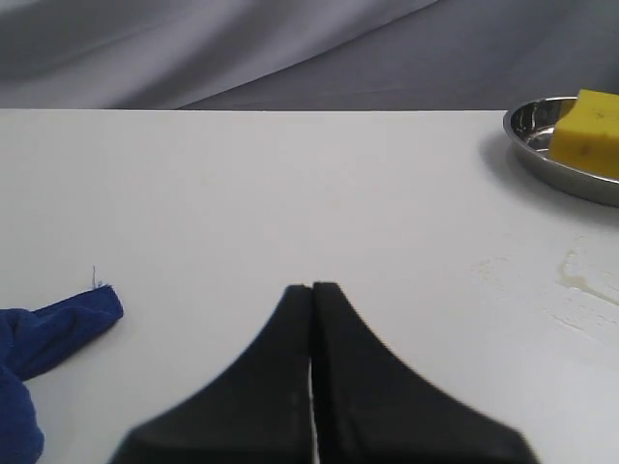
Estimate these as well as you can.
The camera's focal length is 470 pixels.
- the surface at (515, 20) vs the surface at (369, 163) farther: The surface at (515, 20).
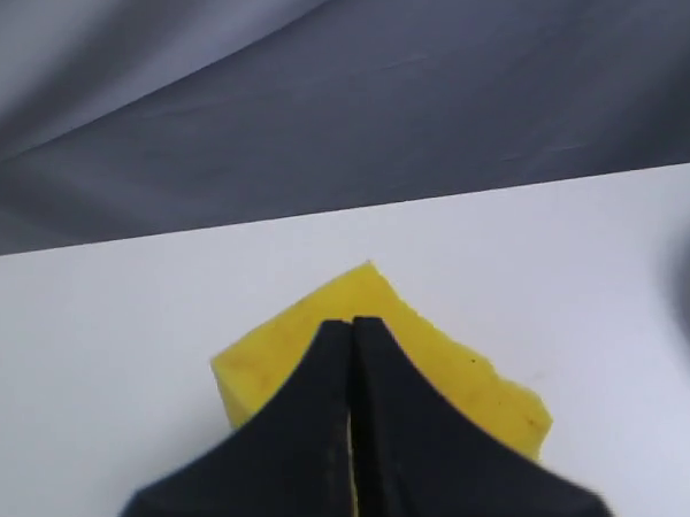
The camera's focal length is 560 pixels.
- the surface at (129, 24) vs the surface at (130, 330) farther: The surface at (129, 24).
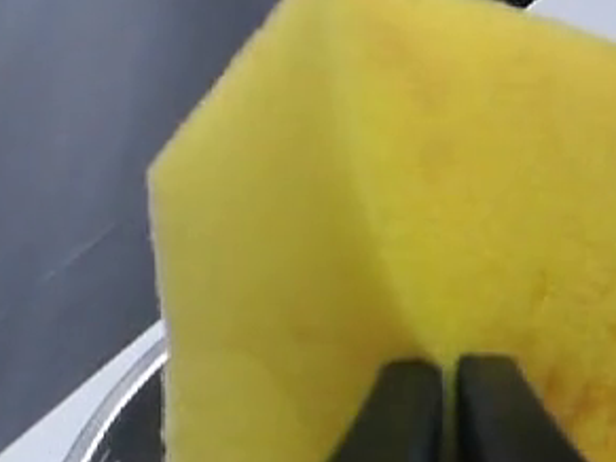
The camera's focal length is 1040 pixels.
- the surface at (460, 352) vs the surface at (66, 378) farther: The surface at (66, 378).
